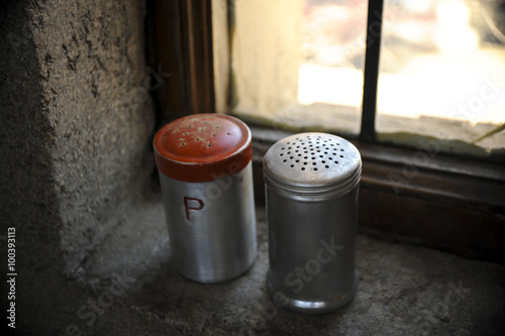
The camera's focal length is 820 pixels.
Operator: For my lab report, what is the width of the aluminum canister at (312,220)? Round it.
Robot: 2 inches wide.
Operator: What distance is the aluminum canister at (312,220) from the camera at? Round it.
Robot: I'd estimate 21 inches.
Operator: The aluminum canister at (312,220) length? Round it.
Robot: I'd guess 5 inches.
Operator: What is the depth value of the perforated metal lid at (313,164)? Round it.
Robot: About 20 inches from the camera.
